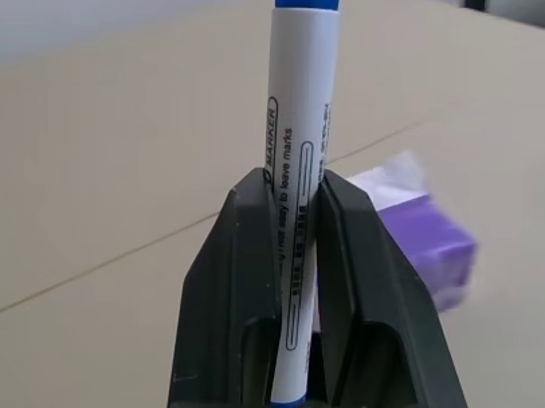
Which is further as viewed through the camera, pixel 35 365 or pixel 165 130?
pixel 165 130

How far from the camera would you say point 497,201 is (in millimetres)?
482

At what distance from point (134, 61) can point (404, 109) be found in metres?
0.397

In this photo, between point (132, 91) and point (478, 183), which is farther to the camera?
point (132, 91)

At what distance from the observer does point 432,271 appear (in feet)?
1.173

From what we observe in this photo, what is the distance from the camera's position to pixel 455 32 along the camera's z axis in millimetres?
780

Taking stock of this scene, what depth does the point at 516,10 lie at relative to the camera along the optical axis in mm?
1639

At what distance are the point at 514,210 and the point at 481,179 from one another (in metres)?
0.048

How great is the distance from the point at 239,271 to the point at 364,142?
1.597ft

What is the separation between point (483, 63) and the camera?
27.41 inches

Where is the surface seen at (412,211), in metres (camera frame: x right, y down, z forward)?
(0.097, 0.004, 0.373)

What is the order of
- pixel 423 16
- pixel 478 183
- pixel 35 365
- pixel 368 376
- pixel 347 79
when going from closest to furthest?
pixel 368 376 < pixel 35 365 < pixel 478 183 < pixel 347 79 < pixel 423 16

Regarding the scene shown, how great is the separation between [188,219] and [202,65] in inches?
12.91

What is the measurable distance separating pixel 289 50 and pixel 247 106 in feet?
1.720

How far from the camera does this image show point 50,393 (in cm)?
34.7

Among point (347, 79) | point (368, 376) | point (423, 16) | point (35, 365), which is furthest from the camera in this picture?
point (423, 16)

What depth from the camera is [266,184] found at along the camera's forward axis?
0.118 meters

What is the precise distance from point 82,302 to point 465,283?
285 mm

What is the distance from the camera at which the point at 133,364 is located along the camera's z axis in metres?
0.364

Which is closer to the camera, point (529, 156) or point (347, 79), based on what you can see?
point (529, 156)

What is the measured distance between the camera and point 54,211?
0.493 metres

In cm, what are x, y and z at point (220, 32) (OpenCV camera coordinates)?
(-8.3, -27.5, 82.3)

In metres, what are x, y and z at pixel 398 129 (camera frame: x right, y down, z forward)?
(0.137, -0.082, 0.579)
